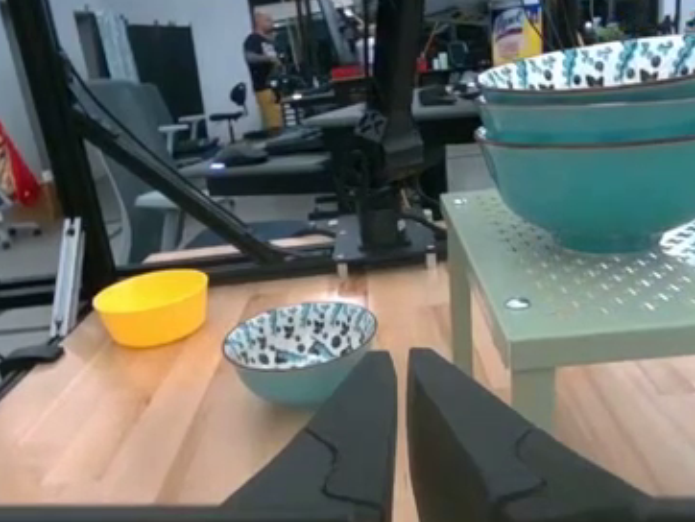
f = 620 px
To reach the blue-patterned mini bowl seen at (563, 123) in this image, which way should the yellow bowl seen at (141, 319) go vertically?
up
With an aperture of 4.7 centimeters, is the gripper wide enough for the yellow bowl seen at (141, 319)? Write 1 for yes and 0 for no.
0
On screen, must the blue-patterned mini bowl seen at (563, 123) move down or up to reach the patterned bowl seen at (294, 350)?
down
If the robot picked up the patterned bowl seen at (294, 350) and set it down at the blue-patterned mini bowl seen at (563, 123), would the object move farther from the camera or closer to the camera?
closer
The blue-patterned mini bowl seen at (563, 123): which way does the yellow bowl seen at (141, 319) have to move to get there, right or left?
right
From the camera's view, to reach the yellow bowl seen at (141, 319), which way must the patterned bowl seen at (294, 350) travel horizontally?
left
